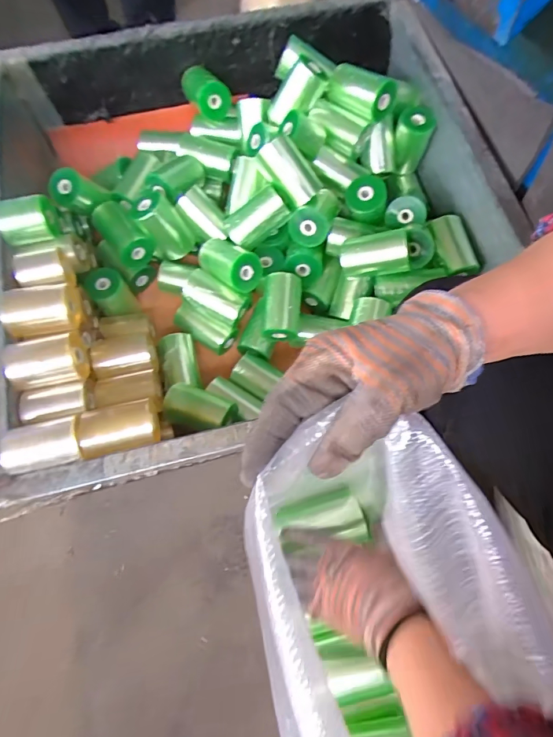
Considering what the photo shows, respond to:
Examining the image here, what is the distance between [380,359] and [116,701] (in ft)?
2.11

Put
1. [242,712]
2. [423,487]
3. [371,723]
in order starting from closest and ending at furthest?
[423,487], [371,723], [242,712]

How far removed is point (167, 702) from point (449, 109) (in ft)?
3.46

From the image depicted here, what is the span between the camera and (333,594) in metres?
0.36

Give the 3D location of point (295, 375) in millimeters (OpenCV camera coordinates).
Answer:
(10, 4, 217)

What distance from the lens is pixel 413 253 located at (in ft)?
2.24

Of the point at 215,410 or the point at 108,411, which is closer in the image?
the point at 108,411

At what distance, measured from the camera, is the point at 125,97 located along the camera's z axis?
2.724ft

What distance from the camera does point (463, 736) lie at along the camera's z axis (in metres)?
0.22

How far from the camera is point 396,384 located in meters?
0.19

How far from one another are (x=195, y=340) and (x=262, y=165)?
0.33 metres

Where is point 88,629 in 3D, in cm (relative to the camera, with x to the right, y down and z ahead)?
(-27.4, 37.9, 58.4)

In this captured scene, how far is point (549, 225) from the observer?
0.947 ft

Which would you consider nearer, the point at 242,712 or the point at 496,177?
the point at 242,712

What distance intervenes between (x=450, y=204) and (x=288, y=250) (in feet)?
1.03

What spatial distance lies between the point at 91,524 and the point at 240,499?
24.5 centimetres

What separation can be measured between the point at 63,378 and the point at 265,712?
0.54 m

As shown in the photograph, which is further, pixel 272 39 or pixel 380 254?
pixel 272 39

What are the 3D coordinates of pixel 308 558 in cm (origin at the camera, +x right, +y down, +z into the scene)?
(3.3, 19.6, 41.4)

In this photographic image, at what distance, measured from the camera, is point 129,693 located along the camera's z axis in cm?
55.8

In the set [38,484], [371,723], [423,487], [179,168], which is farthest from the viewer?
[179,168]

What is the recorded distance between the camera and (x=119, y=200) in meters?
0.74

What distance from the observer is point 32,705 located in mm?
571
